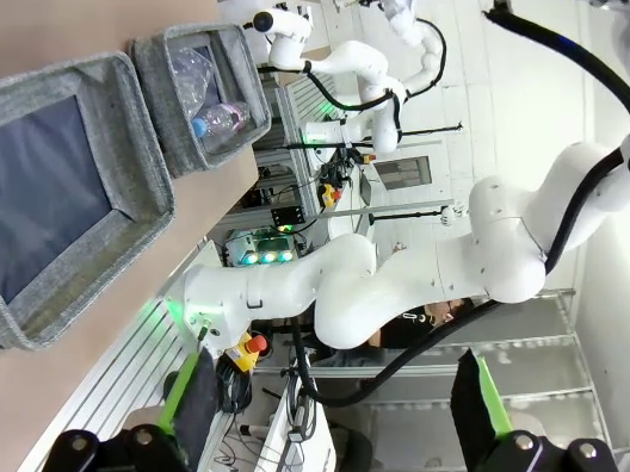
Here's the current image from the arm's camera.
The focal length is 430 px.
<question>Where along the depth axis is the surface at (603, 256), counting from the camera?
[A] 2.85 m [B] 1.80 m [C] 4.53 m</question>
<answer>[A] 2.85 m</answer>
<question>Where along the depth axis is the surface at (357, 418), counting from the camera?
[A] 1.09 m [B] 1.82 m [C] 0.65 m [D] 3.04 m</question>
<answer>[D] 3.04 m</answer>
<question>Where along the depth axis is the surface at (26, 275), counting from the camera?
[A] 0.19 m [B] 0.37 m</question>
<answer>[B] 0.37 m</answer>
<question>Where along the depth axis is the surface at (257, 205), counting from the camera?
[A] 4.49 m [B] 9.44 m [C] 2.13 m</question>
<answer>[C] 2.13 m</answer>
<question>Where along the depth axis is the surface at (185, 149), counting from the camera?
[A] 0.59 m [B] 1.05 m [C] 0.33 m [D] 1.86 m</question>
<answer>[A] 0.59 m</answer>
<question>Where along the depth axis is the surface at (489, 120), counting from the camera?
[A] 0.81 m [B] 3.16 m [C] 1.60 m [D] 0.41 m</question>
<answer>[B] 3.16 m</answer>
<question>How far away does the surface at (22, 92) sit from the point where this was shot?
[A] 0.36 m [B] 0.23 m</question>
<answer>[A] 0.36 m</answer>
